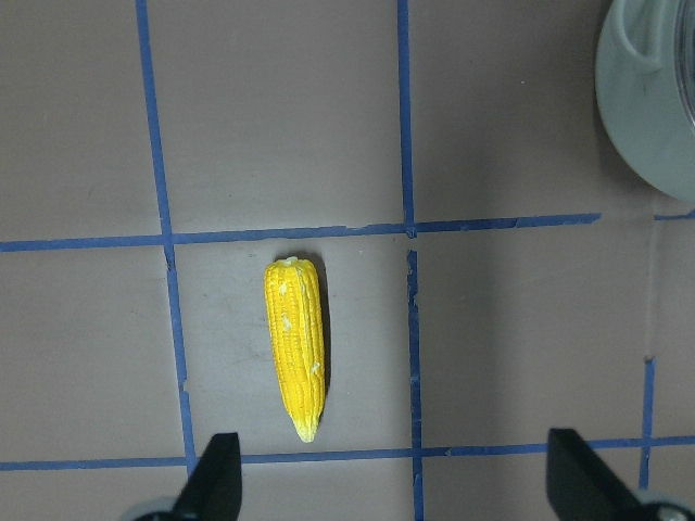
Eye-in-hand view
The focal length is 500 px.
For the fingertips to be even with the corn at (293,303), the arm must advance 11.7 inches.
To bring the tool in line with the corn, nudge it left.
